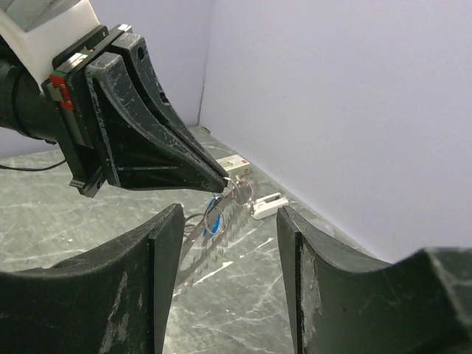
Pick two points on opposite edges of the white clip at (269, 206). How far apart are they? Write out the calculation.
True span: about 4.5 cm
Endpoints: (265, 196), (272, 214)
Span in the image = sqrt((272 - 265)^2 + (214 - 196)^2) = 19 px
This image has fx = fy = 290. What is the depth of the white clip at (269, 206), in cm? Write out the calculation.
Depth = focal length * true span / span in the image = 290 * 4.5 / 19 = 68.7 cm
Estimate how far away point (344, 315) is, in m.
0.057
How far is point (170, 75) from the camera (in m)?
0.854
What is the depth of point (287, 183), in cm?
80.5
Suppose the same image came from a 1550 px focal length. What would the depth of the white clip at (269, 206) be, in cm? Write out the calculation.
Depth = focal length * true span / span in the image = 1550 * 4.5 / 19 = 367.1 cm
